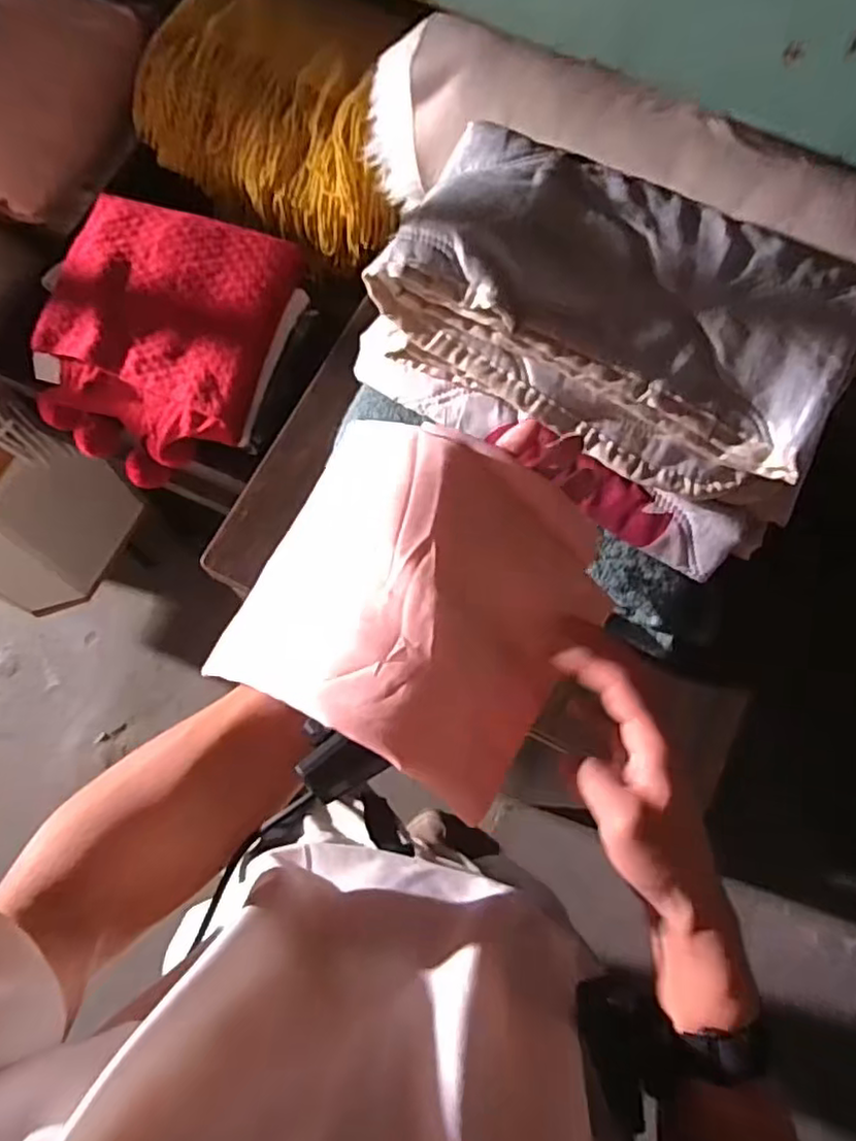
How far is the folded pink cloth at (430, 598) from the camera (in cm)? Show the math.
Opposite edges: (515, 462), (348, 738)
Physical span ≈ 20.2 cm
Span in pixels = √((515 − 348)² + (738 − 462)²) = 323 px
Focal length ≈ 670 px
Depth = focal length × physical span / span in pixels = 670 × 20.2 / 323 = 41.9 cm
